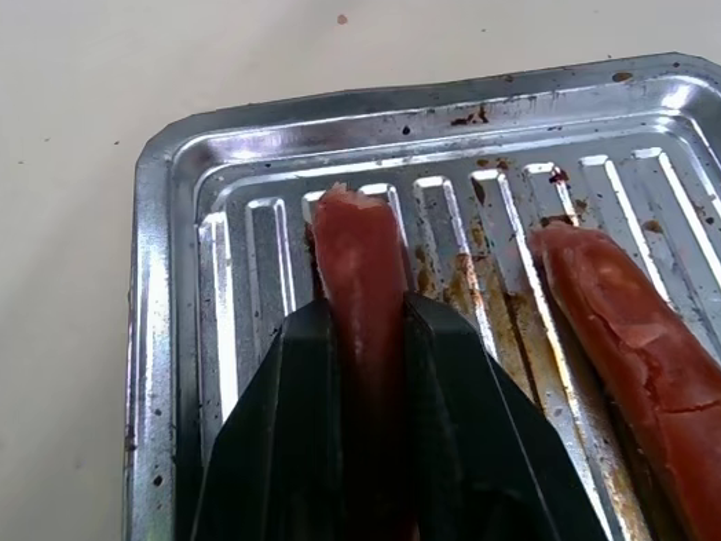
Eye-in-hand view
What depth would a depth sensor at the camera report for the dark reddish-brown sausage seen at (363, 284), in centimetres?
I'd say 9.3 cm.
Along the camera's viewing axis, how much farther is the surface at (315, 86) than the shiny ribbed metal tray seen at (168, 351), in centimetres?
About 4.2 cm further away.
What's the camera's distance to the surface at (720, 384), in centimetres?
Roughly 9.0 cm from the viewpoint.
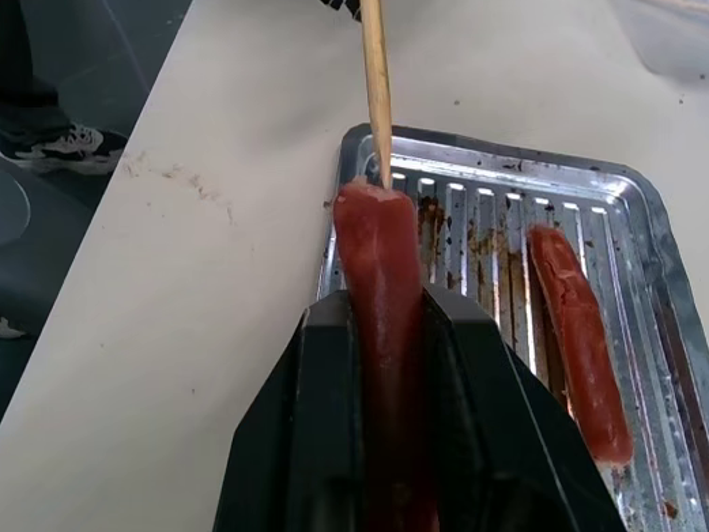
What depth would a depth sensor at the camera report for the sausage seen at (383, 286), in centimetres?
I'd say 8.6 cm.
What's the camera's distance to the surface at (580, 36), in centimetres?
Roughly 30.1 cm from the viewpoint.
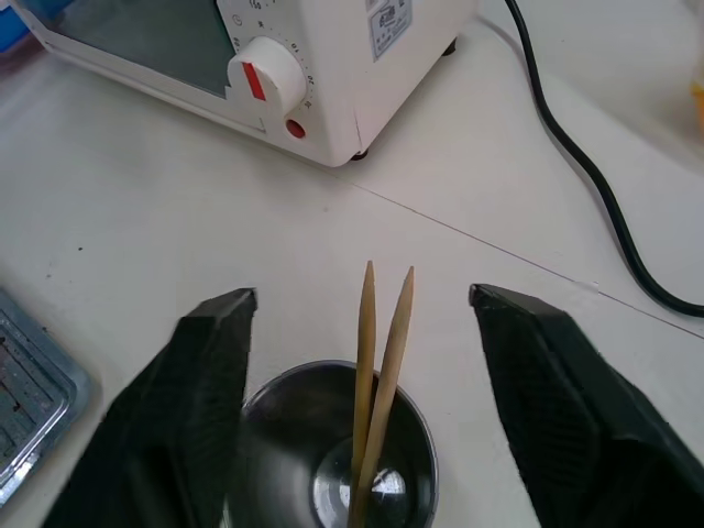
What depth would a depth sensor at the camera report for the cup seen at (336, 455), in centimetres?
I'd say 19.3 cm.
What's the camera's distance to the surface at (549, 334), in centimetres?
Roughly 7.0 cm from the viewpoint.
